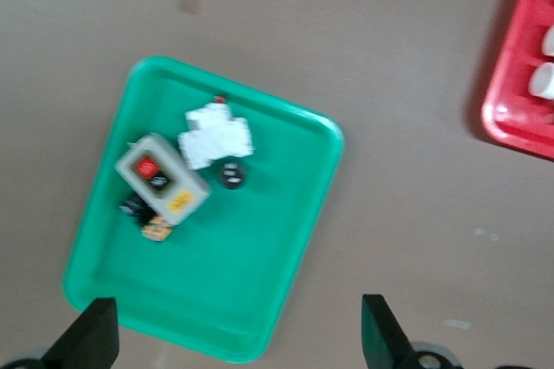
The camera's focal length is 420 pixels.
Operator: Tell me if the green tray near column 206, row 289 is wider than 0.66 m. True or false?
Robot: False
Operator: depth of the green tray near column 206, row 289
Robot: 0.533 m
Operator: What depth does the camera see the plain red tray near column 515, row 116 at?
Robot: 0.511 m
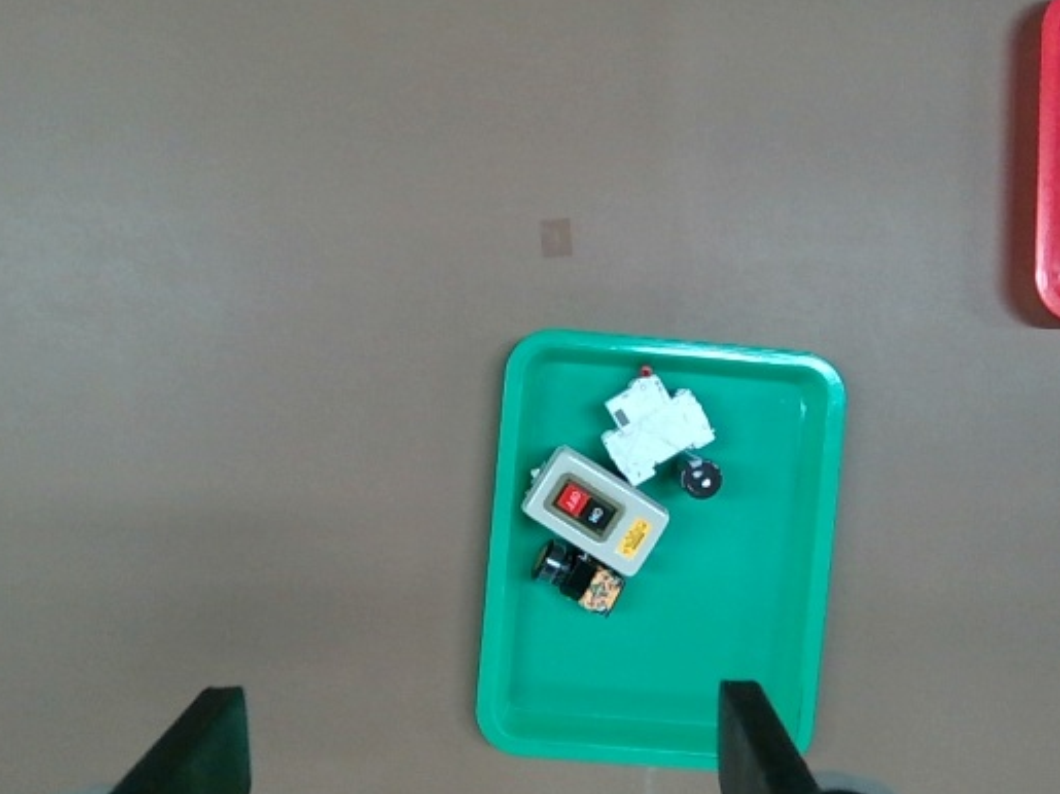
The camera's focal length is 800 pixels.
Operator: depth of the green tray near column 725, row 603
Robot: 0.639 m
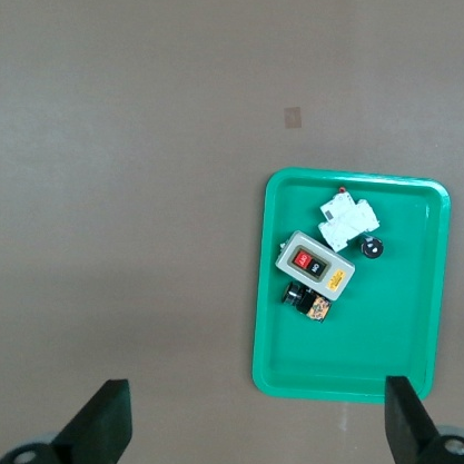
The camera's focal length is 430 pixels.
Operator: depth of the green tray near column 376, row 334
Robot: 0.644 m
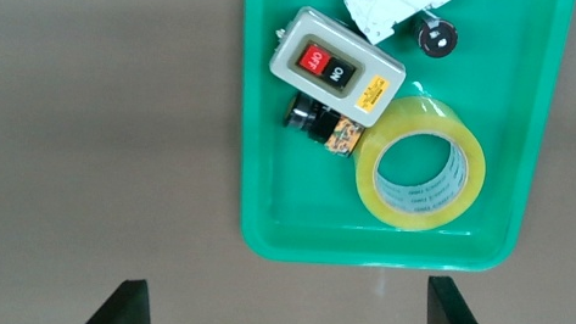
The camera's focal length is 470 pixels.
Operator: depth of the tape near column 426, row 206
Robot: 0.426 m
